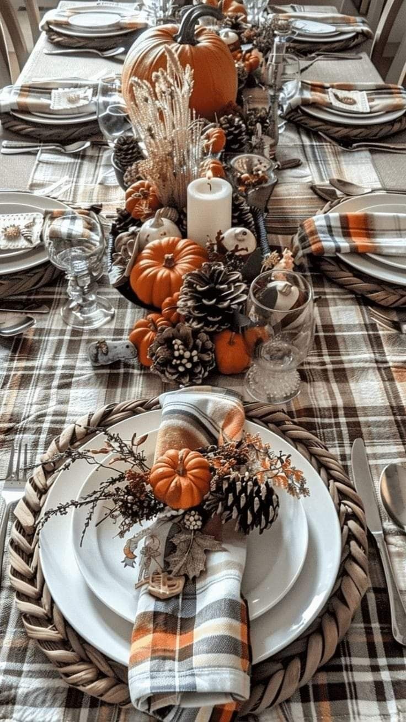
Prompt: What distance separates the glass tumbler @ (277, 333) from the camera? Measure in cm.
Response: 100

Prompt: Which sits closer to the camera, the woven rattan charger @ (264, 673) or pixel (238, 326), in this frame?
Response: woven rattan charger @ (264, 673)

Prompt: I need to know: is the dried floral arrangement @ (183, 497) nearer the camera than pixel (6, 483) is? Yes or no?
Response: Yes.

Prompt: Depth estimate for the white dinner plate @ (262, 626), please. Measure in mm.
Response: 790

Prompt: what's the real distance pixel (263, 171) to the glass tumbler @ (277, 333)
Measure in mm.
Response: 368

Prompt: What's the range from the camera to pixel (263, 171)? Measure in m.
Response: 1.27

